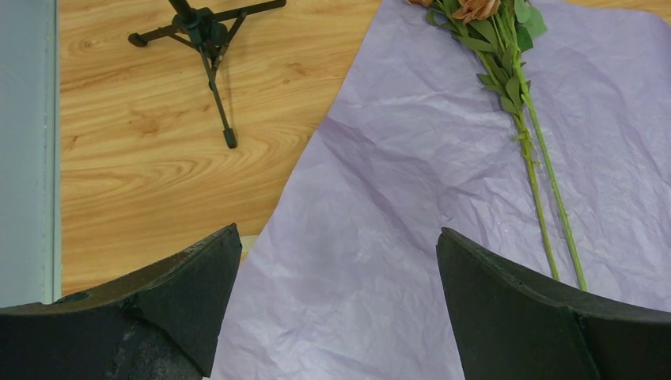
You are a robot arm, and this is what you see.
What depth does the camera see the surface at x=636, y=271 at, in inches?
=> 12.8 inches
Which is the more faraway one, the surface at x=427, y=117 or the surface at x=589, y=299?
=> the surface at x=427, y=117
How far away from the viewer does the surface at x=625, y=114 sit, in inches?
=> 13.9 inches
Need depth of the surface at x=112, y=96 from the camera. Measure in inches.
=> 15.8 inches
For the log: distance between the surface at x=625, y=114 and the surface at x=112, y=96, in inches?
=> 22.5 inches
